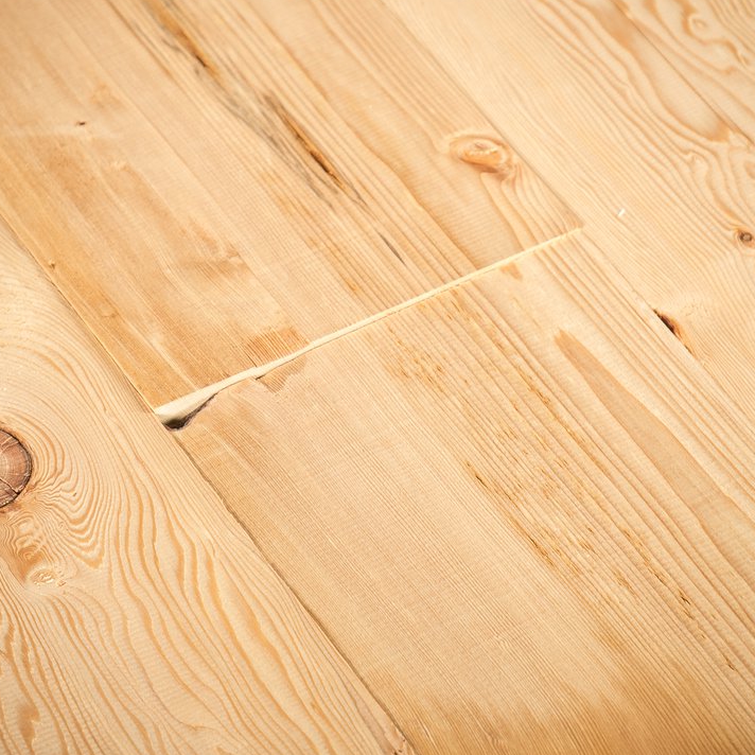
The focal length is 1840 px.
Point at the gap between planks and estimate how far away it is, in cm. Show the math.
Position in the image: (205, 394)
Edge pixels: (157, 417), (580, 226)
Apparent span = √((580 − 157)² + (417 − 226)²) = 464 px
Real span ≈ 17.6 cm
Distance = focal length × real span ÷ apparent span = 1840 × 17.6 ÷ 464 = 69.8 cm
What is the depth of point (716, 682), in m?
0.662
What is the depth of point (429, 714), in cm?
65.2
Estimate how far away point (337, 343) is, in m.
0.713
